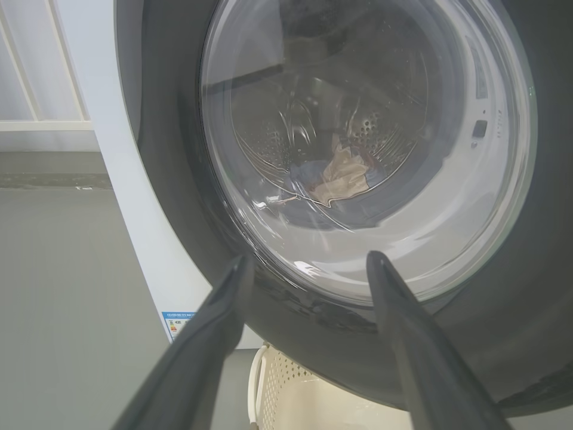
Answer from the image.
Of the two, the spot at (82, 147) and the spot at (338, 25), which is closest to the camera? spot at (338, 25)
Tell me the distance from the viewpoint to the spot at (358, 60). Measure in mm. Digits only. 365
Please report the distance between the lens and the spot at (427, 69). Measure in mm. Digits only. 359
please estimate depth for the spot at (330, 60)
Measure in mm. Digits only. 366
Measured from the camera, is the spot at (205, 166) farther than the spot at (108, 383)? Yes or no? No.
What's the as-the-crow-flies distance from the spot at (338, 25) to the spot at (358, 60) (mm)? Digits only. 47
